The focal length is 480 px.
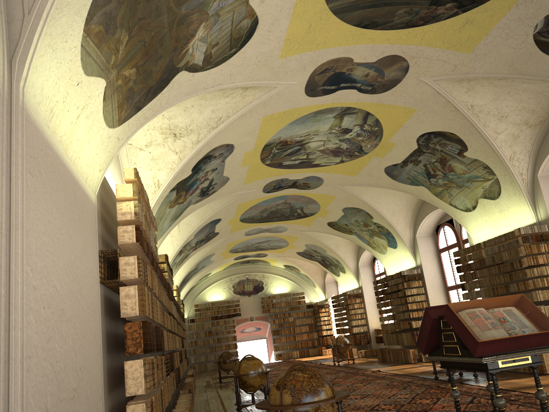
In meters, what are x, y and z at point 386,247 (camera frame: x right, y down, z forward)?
(5.35, 1.51, 22.77)

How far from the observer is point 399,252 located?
22048mm

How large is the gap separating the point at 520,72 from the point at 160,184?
28.3 feet

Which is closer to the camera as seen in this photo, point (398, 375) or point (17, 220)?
point (17, 220)

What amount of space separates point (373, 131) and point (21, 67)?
11424 millimetres

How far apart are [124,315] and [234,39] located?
4.85m

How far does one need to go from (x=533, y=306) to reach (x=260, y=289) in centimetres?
3104

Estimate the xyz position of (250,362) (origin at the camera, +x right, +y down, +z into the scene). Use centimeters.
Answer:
(-64, 389, 1254)

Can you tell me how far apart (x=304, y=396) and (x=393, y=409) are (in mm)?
4965

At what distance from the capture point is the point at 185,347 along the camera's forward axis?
89.5 feet

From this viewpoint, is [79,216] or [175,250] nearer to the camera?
[79,216]

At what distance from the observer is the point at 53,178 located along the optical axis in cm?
489

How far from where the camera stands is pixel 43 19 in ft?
13.7

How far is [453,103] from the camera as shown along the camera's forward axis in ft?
39.9

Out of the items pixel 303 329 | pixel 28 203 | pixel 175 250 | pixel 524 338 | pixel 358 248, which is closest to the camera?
pixel 28 203

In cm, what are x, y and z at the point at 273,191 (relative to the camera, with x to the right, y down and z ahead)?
(-5, -96, 1927)

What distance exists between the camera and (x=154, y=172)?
11.4 meters

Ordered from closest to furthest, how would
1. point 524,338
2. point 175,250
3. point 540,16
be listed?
1. point 524,338
2. point 540,16
3. point 175,250

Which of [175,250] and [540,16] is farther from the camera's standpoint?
[175,250]

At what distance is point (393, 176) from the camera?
17042 millimetres

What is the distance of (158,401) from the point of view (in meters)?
8.26

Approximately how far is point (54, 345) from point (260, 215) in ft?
60.2

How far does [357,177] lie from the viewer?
58.8 feet
